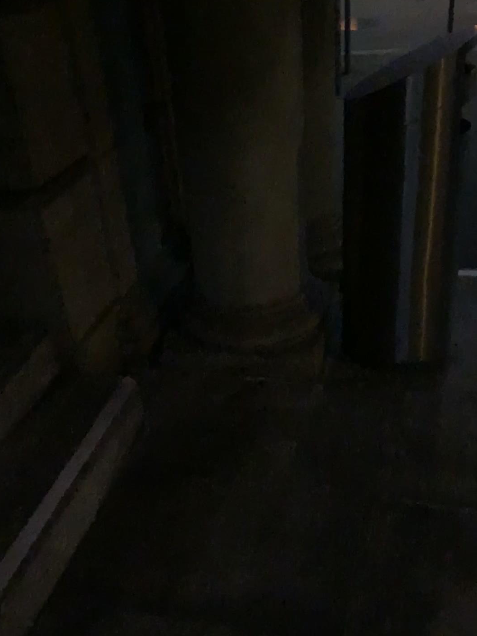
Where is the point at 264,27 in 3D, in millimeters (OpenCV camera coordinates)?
(74, -824, 2073)

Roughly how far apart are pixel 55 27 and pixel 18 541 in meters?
1.45

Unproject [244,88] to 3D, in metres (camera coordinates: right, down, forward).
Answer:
(0.02, -0.67, 2.13)

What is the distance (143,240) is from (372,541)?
1.40m

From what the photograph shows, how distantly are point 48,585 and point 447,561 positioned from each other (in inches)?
38.8

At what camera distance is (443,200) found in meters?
2.17

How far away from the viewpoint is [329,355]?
2565mm

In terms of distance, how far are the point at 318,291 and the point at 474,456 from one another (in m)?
1.07

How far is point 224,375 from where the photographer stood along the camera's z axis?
254 centimetres

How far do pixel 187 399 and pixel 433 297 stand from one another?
0.88m

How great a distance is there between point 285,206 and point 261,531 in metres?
1.04

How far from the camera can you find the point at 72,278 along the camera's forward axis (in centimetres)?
228

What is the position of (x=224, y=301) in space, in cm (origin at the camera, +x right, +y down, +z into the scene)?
(-5, -6, 249)

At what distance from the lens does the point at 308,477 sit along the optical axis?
2.05m

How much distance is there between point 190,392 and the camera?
8.09 feet

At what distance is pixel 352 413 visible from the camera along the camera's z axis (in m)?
2.30

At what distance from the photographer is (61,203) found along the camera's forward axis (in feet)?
7.31

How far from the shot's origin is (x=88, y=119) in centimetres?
229
